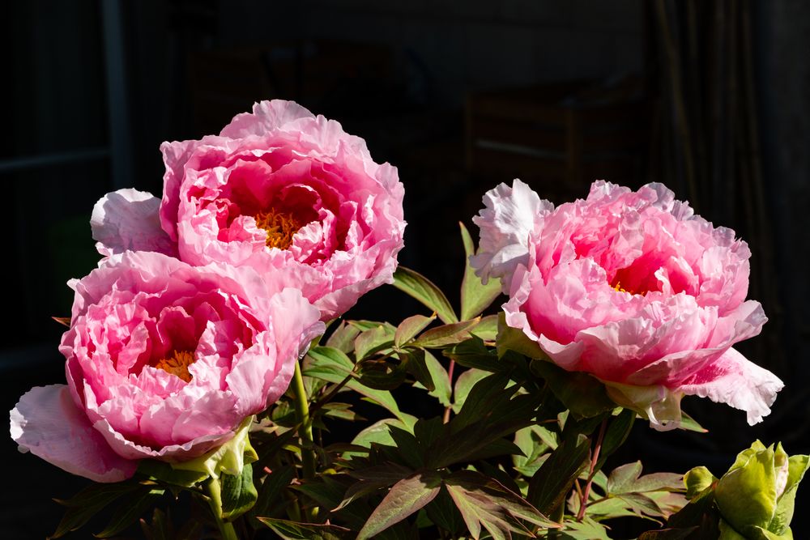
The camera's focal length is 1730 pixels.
between the wooden crate near (555, 138) and the green stem near (304, 424) which is further from camera
The wooden crate

Find the depth of the pale pink outer petal near (282, 358).
90 cm

How far would I have to move to get from the large pink bloom near (161, 363) to the ruffled pink petal near (66, 436) in a straight line?
7 cm

Based on this photo, what's the distance between the surface at (211, 372) and the green stem near (304, 424)?
14 cm

From the camera, how far is the large pink bloom near (161, 363)?
93 cm

